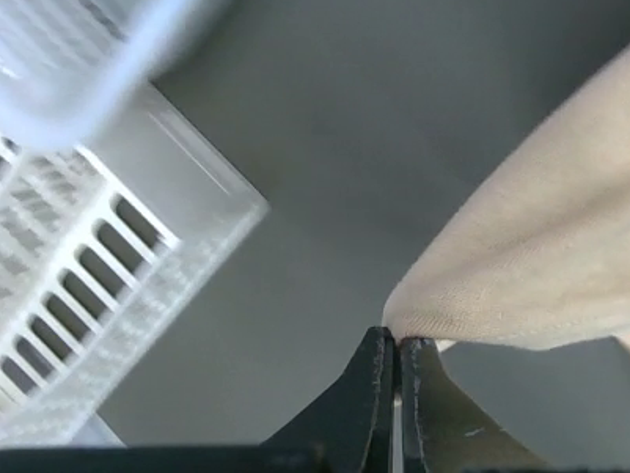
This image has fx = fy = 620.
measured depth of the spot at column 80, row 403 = 41.1 cm
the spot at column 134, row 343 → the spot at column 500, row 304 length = 28.5 cm
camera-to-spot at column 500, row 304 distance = 15.8 cm
